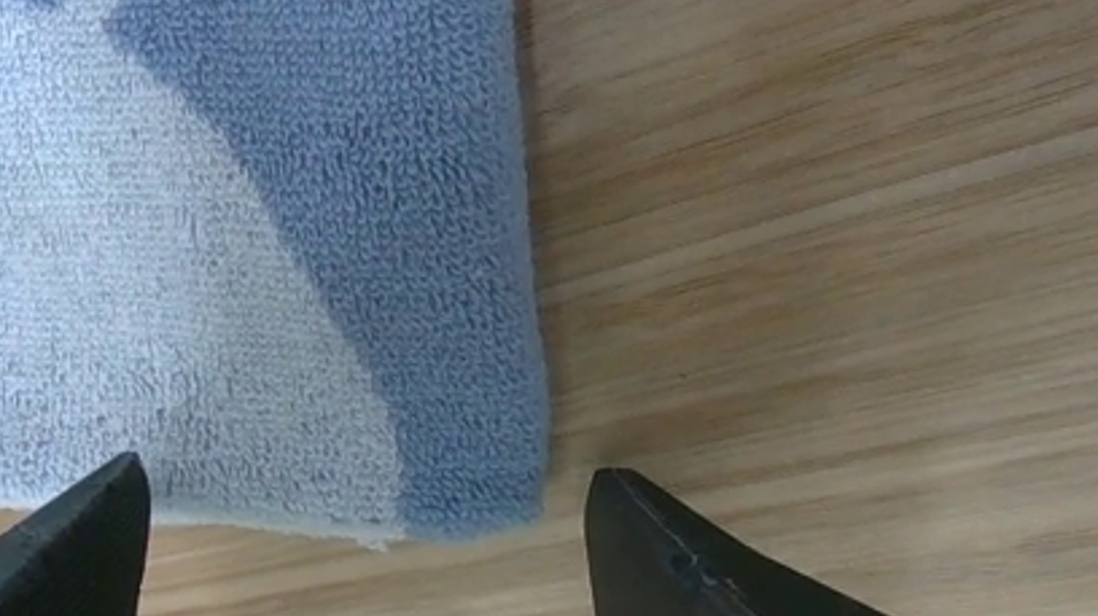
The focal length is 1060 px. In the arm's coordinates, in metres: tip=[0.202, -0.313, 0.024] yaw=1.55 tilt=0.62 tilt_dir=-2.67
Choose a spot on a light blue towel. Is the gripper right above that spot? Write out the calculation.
Light blue towel: at (33, 108)
Going straight down, the gripper lands at: (379, 487)
Error right in the picture ≈ -0.049 m
Error up in the picture ≈ 0.051 m
Picture right, in the arm's axes = (cos(yaw), sin(yaw)) = (cos(1.55), sin(1.55)) = (0.021, 1.000)
Picture up, in the arm's axes = (-sin(yaw), cos(yaw)) = (-1.000, 0.021)
Move = error right × picture right + error up × picture up = -0.049 × (0.021, 1.000) + 0.051 × (-1.000, 0.021) = (-0.052, -0.048) m
New position = tip + move = (0.202, -0.313) + (-0.052, -0.048) = (0.150, -0.361) m
Distance to move = √((-0.052)² + (-0.048)²) = 0.071 m
Lined up (within 0.02 m)? 0.071 ≥ 0.02, so no
